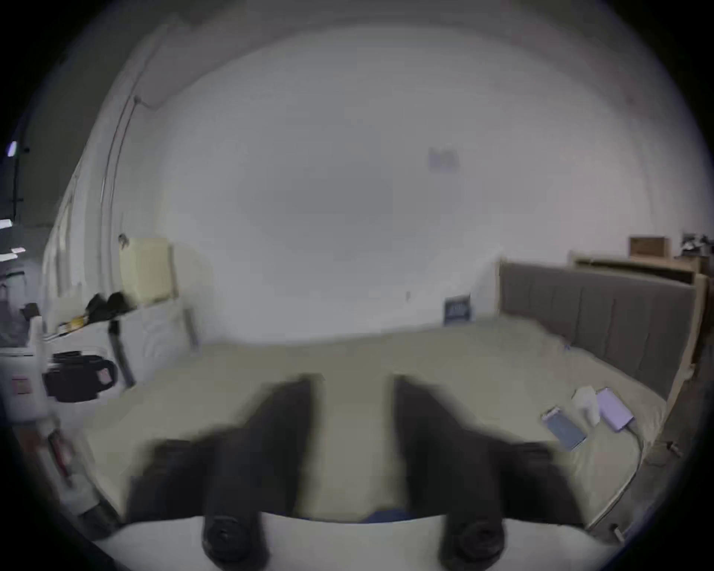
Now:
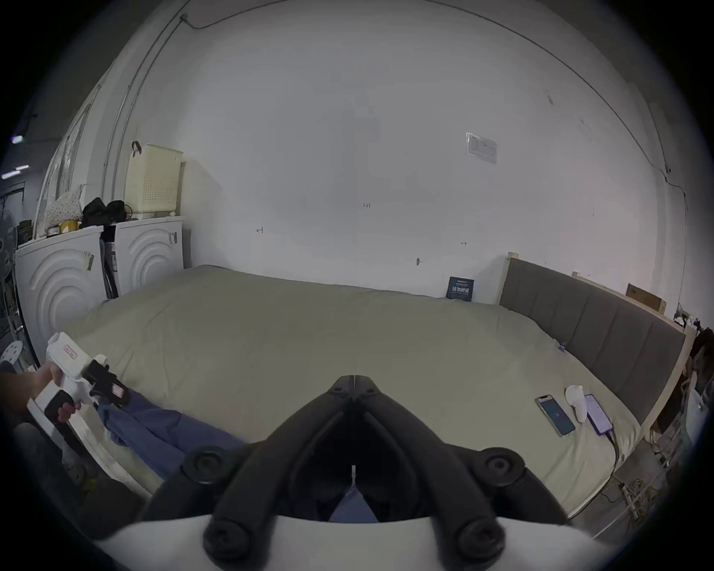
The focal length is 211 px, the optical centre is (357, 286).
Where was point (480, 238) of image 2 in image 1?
[464, 253]
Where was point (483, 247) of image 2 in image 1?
[470, 261]
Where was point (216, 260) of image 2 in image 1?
[220, 332]
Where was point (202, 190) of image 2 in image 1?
[193, 270]
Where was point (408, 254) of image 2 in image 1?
[396, 290]
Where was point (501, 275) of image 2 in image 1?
[495, 282]
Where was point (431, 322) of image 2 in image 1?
[427, 356]
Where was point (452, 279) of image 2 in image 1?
[447, 301]
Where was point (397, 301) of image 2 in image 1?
[394, 341]
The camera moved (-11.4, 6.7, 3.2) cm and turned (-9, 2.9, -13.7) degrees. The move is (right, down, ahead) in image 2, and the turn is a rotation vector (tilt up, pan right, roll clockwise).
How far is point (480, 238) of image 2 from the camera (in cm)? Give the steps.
In image 1: (464, 253)
Lens distortion: too large to triangulate
Depth ≈ 114.2 cm
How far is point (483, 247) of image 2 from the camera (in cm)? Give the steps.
In image 1: (470, 261)
Lens distortion: too large to triangulate
Depth ≈ 115.6 cm
